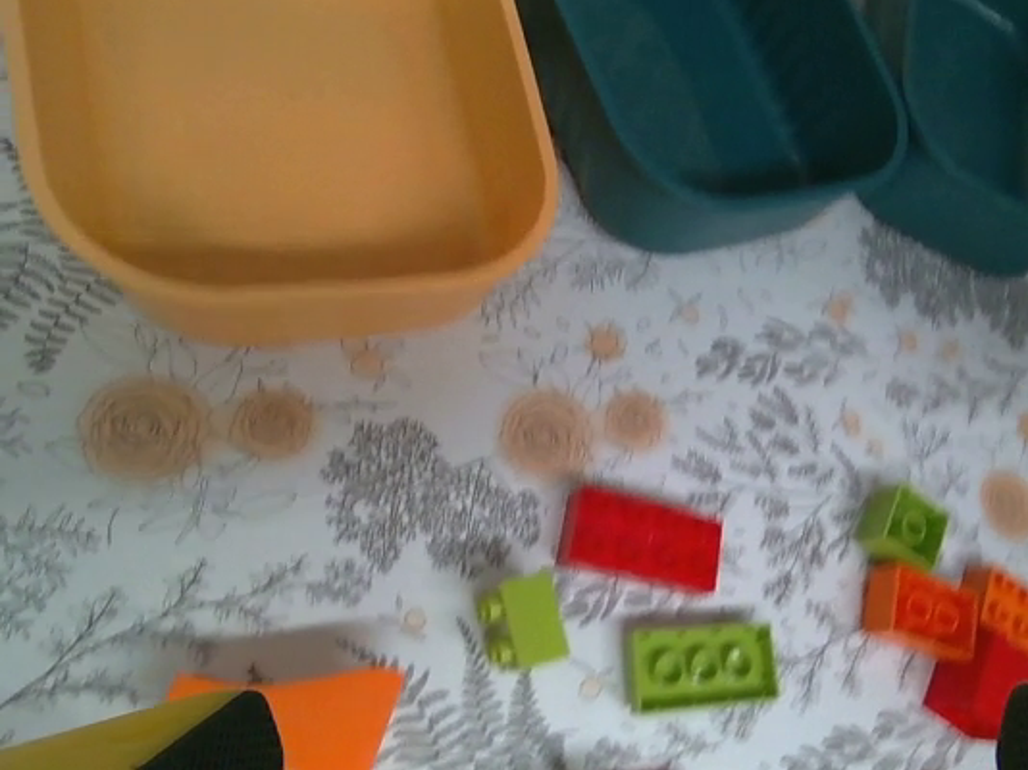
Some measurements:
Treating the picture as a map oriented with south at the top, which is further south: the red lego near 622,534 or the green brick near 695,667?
the red lego

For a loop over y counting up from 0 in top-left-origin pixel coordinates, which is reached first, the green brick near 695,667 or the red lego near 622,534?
the red lego

